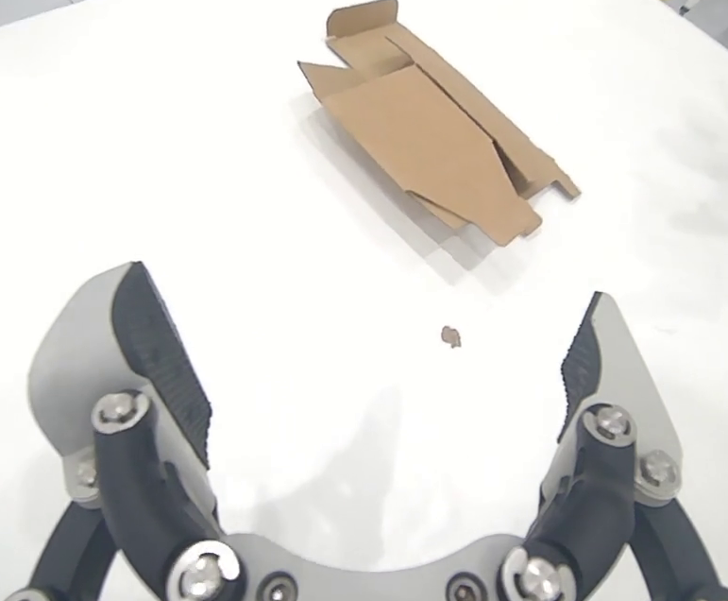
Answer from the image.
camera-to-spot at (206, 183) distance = 256 mm
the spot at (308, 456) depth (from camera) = 207 mm
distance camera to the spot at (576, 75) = 400 mm
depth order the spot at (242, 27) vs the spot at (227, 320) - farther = the spot at (242, 27)
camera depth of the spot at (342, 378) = 227 mm
